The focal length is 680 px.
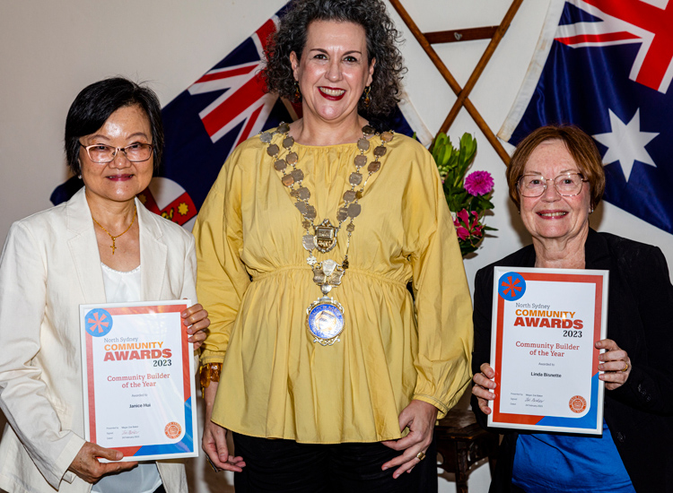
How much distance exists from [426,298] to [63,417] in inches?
37.1

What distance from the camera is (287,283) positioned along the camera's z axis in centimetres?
176

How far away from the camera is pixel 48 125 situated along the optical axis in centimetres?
359

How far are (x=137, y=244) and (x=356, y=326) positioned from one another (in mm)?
628

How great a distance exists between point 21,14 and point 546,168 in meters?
3.00

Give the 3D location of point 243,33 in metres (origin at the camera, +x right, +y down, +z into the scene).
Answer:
(-0.44, -1.01, 3.25)

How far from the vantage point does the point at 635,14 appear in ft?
8.41

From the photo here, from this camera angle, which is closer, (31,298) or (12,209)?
(31,298)

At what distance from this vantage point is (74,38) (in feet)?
11.5

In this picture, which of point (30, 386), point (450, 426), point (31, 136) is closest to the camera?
point (30, 386)

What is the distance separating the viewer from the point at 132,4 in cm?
342

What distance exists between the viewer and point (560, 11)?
2701 mm

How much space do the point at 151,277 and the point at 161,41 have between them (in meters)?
2.00

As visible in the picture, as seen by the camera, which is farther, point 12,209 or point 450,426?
point 12,209

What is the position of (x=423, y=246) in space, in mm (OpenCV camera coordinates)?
(230, 1, 1814)

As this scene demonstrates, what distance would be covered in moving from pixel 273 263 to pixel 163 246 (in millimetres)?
306

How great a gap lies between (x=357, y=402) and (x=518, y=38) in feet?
5.93

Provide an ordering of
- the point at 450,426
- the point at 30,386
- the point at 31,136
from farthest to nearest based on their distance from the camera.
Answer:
1. the point at 31,136
2. the point at 450,426
3. the point at 30,386

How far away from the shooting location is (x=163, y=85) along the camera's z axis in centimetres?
339

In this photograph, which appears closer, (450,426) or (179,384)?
(179,384)

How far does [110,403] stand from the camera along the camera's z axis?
162 cm

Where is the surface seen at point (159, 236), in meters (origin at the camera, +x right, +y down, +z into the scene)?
(-0.48, -0.03, 1.85)

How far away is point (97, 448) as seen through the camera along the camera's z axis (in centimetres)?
159
